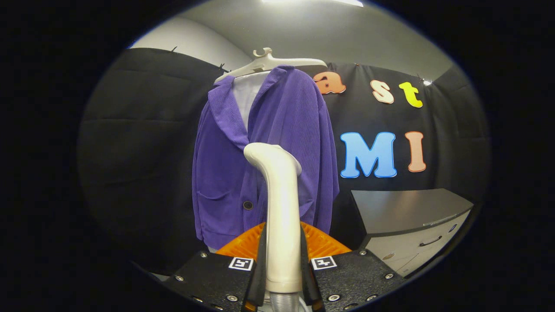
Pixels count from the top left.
Q: Distance from the cardigan at (x=225, y=173) to the dark button at (x=248, y=205)? Use cm. Number only.
A: 10.1
Q: What depth would a depth sensor at the camera report for the cardigan at (x=225, y=173)? Use cm. Number only.
A: 31.0
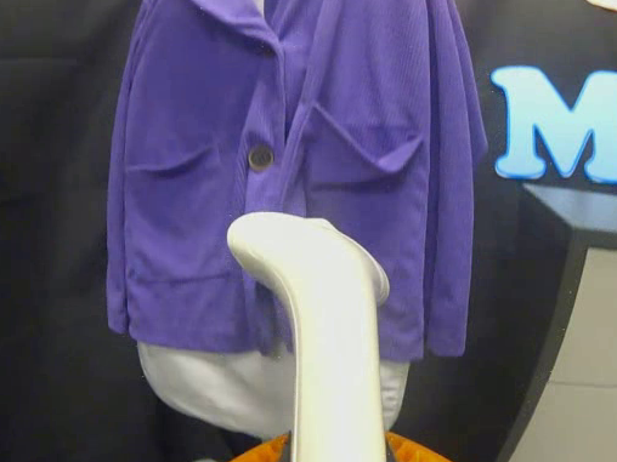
Q: Distance from the purple jacket at (x=298, y=141) to the white garment at (x=237, y=389)? Use cm. Number only.
A: 28.8
Q: What depth would a depth sensor at the camera report for the white garment at (x=237, y=389)? Use cm. Number only.
A: 38.1
